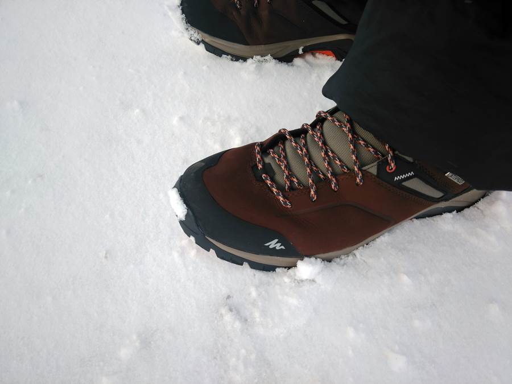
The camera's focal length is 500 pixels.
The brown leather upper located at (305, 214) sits 44.6 cm from the camera.
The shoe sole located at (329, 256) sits 47.7 cm from the camera.
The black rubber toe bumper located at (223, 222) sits 44.5 cm from the camera.
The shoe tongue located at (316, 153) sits 44.8 cm from the camera.
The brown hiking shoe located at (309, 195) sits 44.2 cm from the camera.
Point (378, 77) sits 37.9 cm from the camera.
